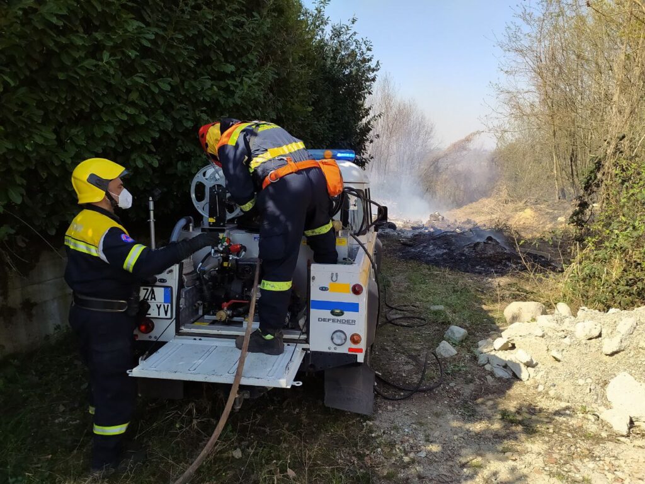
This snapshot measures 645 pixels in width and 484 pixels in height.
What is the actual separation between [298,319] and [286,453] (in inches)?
40.8

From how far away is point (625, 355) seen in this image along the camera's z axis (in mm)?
4691

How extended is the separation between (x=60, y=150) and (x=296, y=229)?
1.91 m

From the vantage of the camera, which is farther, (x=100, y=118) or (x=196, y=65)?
(x=196, y=65)

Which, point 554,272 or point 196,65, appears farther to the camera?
point 554,272

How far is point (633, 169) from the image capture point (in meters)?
5.99

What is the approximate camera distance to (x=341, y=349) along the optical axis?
3219mm

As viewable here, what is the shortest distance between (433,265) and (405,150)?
1045 inches

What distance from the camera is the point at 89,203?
9.49 ft

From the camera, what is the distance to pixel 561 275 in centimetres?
693

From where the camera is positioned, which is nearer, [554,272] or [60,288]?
[60,288]

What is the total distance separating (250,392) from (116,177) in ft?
5.71

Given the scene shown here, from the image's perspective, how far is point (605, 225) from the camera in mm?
6422

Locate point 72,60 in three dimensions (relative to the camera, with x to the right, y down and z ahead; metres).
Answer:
(-1.84, -1.33, 3.15)

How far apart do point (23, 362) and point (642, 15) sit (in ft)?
31.5

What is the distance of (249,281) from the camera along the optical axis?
12.3ft

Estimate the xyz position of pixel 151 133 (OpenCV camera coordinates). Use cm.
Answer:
(-159, -101, 397)

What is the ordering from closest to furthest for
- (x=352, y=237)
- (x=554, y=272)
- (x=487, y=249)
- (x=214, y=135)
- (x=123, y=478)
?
(x=123, y=478)
(x=214, y=135)
(x=352, y=237)
(x=554, y=272)
(x=487, y=249)

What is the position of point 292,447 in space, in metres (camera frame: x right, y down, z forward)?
(-0.23, 1.58, 3.29)

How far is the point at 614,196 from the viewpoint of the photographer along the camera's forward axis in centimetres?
626

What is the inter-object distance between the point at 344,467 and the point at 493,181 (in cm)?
2660

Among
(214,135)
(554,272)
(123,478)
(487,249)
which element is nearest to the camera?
(123,478)

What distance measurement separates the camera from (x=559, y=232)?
7.07 meters
